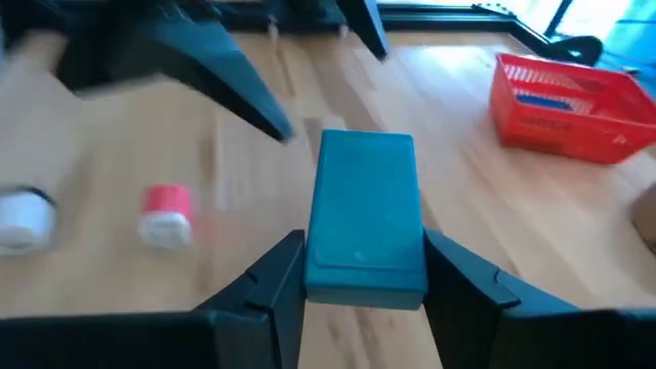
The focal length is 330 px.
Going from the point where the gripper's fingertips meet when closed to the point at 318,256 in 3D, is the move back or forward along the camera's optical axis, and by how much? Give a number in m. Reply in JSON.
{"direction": "back", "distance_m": 0.019}

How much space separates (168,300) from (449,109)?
34.8 centimetres

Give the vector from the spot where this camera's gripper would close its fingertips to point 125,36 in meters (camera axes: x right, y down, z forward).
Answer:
(-0.097, -0.080, 0.027)

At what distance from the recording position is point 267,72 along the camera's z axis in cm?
41.3

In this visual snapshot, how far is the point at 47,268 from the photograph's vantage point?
0.216 metres

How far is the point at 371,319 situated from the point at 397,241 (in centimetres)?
14.0

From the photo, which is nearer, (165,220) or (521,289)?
(521,289)

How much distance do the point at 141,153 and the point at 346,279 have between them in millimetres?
279

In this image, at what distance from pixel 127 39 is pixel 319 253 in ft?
0.397

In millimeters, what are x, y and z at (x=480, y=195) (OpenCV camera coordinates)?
(133, 9, 302)

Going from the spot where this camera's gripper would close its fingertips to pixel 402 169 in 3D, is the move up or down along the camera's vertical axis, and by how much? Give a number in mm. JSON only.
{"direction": "up", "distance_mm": 24}

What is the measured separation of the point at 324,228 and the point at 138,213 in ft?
0.703

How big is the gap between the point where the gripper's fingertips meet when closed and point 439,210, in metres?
0.192

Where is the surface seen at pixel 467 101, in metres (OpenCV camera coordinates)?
(0.166, -0.104, 0.412)

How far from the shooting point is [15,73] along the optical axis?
360 millimetres

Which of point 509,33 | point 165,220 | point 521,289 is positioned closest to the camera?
point 521,289

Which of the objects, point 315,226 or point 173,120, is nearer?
point 315,226

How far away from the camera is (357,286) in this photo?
8.7cm

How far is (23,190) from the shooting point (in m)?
0.220

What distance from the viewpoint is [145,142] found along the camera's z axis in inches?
12.07

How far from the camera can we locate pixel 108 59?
0.462 ft

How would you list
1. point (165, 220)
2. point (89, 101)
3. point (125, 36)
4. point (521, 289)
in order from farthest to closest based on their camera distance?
1. point (89, 101)
2. point (165, 220)
3. point (125, 36)
4. point (521, 289)

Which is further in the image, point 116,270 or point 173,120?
point 173,120

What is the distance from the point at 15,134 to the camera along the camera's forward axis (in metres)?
0.297

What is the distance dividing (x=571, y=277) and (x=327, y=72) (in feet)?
1.108

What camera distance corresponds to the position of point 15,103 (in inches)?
12.84

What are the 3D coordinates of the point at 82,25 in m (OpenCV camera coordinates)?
(-0.105, -0.067, 0.137)
